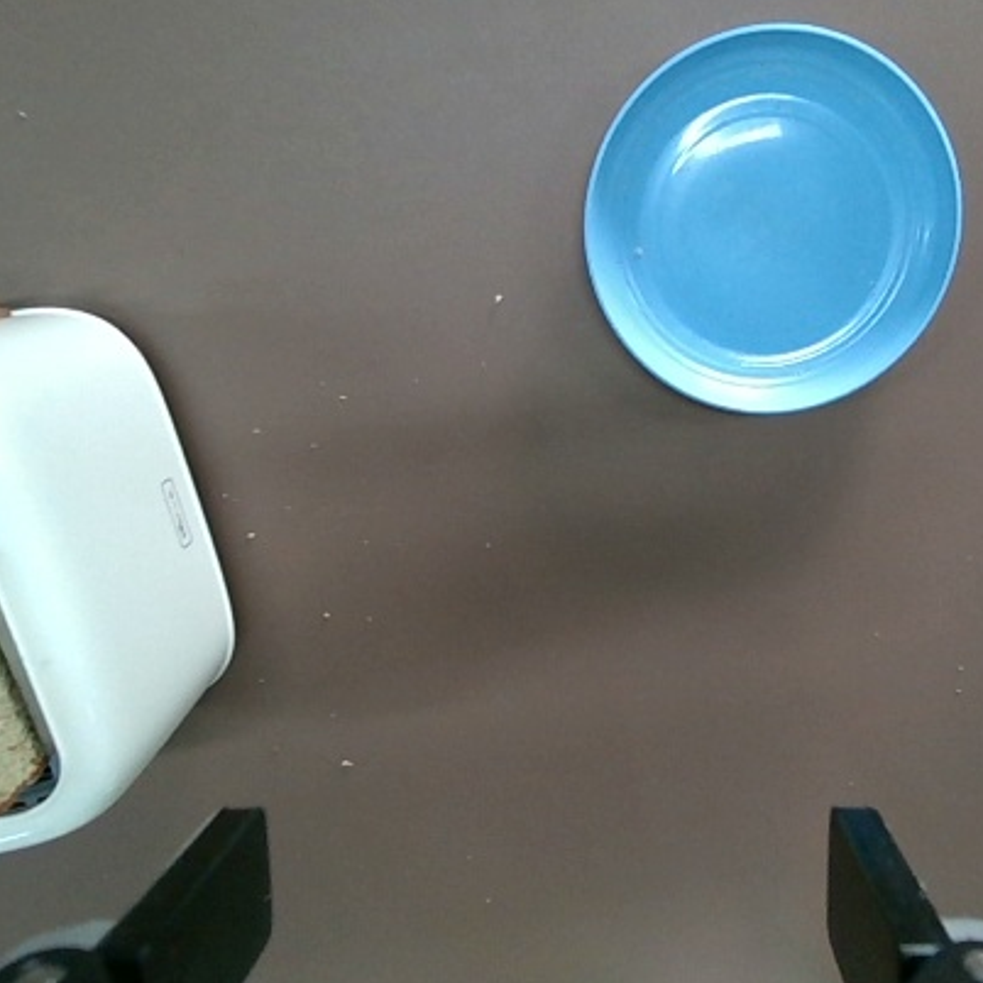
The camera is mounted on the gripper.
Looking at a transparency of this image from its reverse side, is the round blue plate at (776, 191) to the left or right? Left
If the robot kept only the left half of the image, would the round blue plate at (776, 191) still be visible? No
